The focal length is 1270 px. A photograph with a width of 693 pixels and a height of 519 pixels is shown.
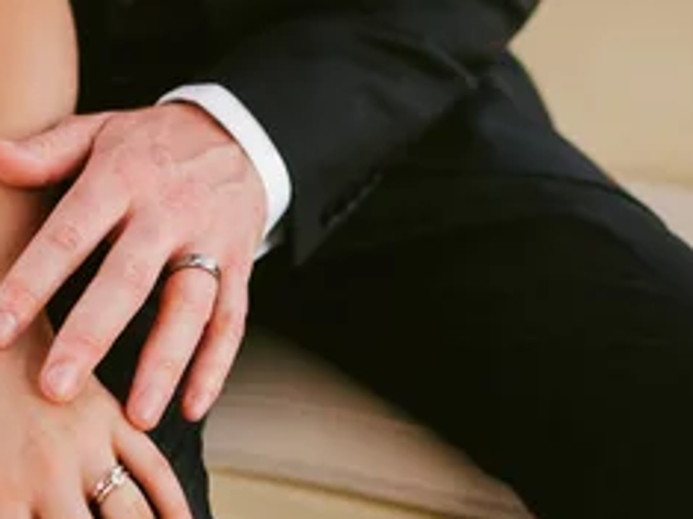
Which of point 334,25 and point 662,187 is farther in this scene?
point 662,187

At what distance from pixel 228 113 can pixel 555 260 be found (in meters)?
0.23

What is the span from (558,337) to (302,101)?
20 centimetres

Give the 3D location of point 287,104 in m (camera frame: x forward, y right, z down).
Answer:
(0.71, -0.03, -0.09)

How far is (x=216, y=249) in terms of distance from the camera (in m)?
0.64

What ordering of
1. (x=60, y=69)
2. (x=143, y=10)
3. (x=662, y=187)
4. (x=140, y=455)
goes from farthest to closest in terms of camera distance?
(x=662, y=187) → (x=143, y=10) → (x=60, y=69) → (x=140, y=455)

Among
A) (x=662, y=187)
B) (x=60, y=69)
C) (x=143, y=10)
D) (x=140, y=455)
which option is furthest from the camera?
(x=662, y=187)

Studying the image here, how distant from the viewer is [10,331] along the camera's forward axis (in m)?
0.55

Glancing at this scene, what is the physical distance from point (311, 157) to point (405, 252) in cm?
13

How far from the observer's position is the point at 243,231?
66cm

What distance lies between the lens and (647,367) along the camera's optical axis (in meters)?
0.74

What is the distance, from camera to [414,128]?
0.77 metres

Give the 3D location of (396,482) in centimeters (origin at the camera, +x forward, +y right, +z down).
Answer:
(78, 3, 14)

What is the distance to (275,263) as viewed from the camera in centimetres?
83

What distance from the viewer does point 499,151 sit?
32.8 inches

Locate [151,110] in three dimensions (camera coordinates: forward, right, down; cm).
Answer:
(67, -10, -8)

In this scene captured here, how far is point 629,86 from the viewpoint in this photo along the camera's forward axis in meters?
1.21

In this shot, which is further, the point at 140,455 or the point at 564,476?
the point at 564,476

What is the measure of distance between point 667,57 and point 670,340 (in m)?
0.51

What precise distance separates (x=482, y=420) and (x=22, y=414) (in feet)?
1.03

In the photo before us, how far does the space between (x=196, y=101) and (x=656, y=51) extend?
24.6 inches

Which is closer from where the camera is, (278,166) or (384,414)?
(278,166)

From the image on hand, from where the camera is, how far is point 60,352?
0.56 metres
